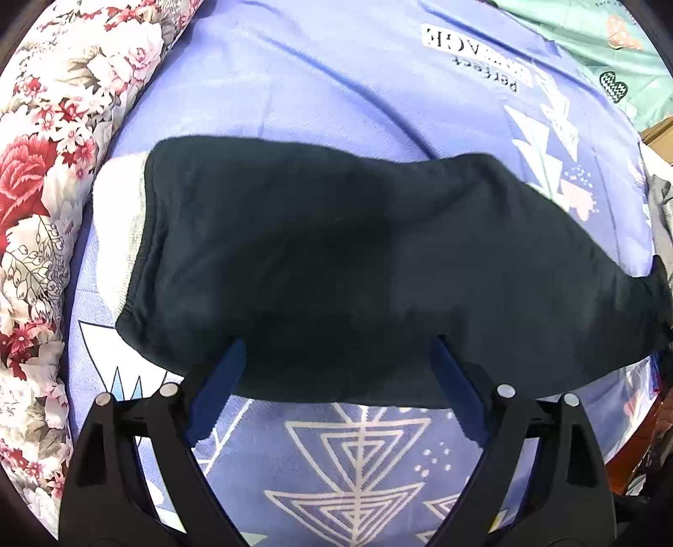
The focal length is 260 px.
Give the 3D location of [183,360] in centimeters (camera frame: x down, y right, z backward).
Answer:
(4.8, -8.0, -11.2)

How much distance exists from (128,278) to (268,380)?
9.5 cm

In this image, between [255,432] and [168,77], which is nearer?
[255,432]

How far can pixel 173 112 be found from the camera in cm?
15.9

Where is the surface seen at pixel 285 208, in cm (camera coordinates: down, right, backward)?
(-3.2, -2.6, -13.2)

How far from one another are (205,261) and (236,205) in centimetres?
3.4

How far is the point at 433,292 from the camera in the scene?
0.141 meters

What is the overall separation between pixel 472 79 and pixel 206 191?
0.932ft

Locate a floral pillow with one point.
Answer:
(42, 168)

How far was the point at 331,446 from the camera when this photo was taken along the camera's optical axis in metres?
0.132

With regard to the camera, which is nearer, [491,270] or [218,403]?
[218,403]

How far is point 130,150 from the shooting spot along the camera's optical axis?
148mm

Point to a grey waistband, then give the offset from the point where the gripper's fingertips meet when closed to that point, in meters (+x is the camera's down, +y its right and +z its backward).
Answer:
[120, 227], offset (-0.057, -0.116, 0.029)

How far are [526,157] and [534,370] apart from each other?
0.209 metres

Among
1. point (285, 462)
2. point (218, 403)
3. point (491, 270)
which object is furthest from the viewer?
point (491, 270)

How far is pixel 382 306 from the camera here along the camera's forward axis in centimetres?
13.6

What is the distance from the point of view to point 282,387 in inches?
4.80

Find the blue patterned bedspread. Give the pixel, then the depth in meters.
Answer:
(337,84), 0.180 meters

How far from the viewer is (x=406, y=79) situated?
0.611 ft

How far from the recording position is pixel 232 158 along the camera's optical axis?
11.9 centimetres

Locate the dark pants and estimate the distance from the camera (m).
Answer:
(337, 261), 0.136 m
